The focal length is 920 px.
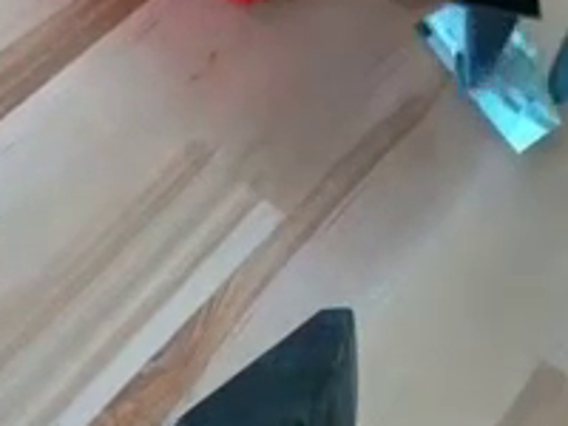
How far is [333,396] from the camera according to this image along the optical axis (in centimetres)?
9.1

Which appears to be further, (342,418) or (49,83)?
(49,83)

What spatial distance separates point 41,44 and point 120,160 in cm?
5.0

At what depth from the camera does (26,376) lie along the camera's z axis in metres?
0.28

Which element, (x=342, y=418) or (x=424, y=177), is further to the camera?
(x=424, y=177)

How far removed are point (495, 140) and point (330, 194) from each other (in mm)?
64

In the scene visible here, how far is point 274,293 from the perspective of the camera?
29.2 centimetres

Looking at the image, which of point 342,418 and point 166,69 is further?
point 166,69

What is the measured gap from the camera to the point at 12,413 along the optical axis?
272mm

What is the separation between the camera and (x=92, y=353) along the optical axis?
281mm

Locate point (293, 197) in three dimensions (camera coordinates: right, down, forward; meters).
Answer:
(0.004, -0.005, 0.306)

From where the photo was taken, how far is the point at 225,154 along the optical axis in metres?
0.31

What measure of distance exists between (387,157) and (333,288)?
0.05 meters

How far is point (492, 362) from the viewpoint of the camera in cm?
29.0

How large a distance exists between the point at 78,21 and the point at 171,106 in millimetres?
44

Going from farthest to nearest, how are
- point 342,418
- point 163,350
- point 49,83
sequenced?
1. point 49,83
2. point 163,350
3. point 342,418

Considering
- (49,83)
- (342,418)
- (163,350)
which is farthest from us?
(49,83)

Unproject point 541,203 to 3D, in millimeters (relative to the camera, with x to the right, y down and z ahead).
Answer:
(90, -3, 314)

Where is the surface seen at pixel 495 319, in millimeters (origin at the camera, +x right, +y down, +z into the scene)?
(70, 35, 296)

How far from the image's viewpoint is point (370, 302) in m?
0.29

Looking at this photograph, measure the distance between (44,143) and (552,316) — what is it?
17.4 centimetres

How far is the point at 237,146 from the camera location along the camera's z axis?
31.1 centimetres

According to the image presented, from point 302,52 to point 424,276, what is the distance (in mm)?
91
